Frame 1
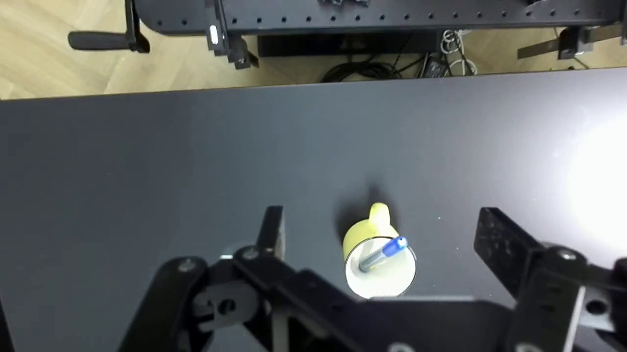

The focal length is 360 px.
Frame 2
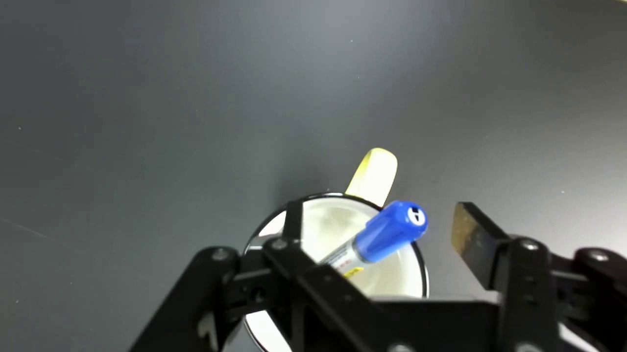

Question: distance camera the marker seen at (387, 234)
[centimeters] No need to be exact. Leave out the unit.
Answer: 15

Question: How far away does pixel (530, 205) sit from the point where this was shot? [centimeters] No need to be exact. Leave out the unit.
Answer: 26

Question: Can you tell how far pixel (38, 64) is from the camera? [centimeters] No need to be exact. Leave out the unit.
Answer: 27

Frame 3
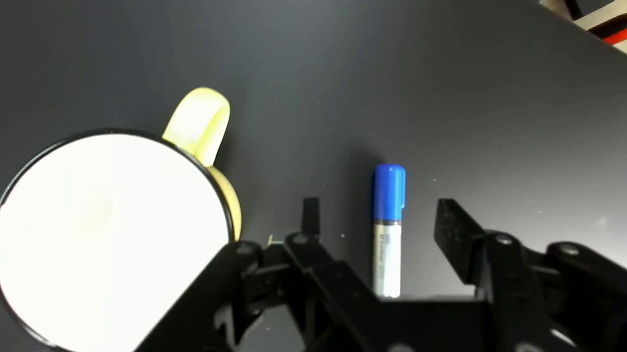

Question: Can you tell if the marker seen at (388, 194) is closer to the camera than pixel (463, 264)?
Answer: no

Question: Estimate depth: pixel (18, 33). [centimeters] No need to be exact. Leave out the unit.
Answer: 22

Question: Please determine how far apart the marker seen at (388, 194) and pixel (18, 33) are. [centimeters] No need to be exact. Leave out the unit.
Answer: 25

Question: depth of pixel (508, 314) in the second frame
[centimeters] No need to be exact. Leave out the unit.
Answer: 8

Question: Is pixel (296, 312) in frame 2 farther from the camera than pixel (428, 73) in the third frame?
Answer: no

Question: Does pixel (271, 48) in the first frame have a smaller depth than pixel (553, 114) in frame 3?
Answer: no

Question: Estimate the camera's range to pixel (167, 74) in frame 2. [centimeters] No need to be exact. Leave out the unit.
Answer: 27

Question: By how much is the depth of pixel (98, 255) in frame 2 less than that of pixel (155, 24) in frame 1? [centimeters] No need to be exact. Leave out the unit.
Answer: 20

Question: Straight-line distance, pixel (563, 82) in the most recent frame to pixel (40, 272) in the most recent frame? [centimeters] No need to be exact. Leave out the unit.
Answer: 33

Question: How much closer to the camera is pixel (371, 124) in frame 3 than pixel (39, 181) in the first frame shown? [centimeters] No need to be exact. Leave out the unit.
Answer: 28

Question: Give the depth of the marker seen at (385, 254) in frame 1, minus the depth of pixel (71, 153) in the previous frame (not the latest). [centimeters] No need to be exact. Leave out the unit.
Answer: 19

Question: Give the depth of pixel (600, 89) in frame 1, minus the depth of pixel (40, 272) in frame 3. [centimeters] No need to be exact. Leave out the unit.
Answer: 36

